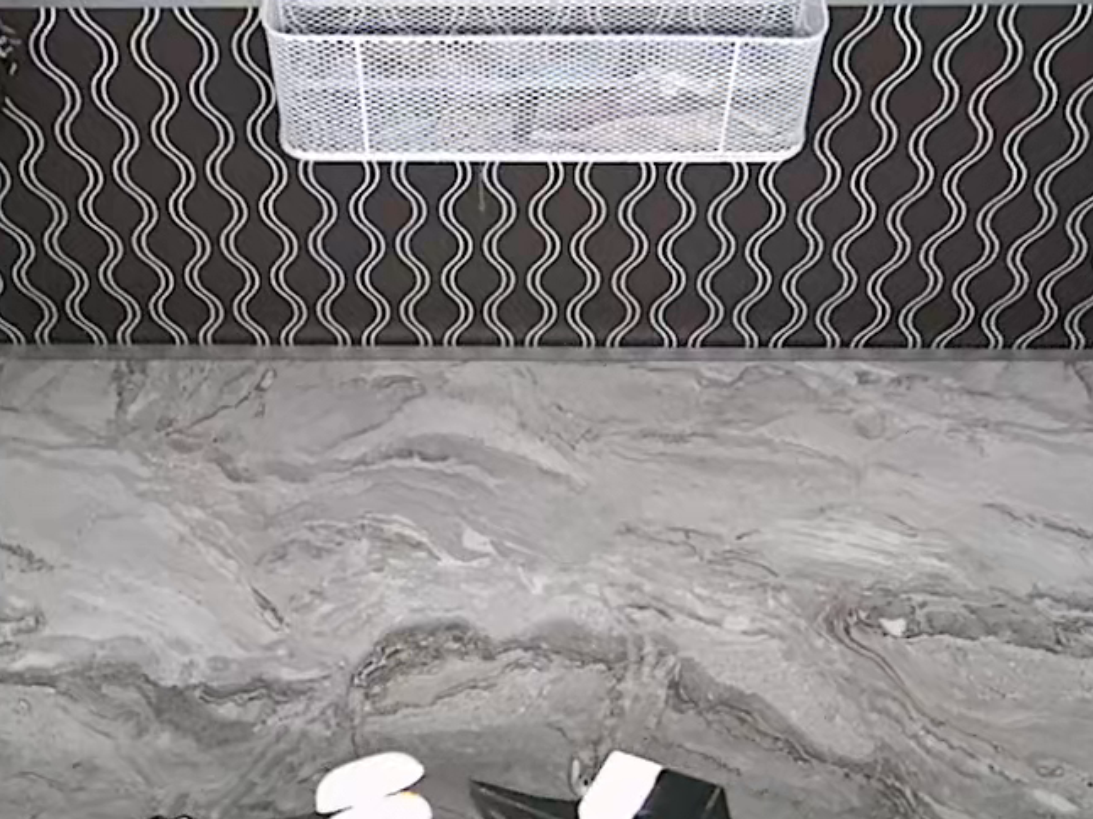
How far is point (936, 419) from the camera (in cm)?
117.8
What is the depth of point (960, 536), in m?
1.097
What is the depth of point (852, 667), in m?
1.016
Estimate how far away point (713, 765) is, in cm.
96.1
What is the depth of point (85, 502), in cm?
112.5
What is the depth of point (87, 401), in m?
1.204
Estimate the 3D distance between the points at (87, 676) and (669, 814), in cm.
68.8
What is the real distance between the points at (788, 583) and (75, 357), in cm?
72.0
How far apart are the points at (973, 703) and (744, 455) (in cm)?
29.8
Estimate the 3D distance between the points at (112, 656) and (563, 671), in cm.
36.4
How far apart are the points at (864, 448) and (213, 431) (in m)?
0.602
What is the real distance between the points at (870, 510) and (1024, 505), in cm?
13.8
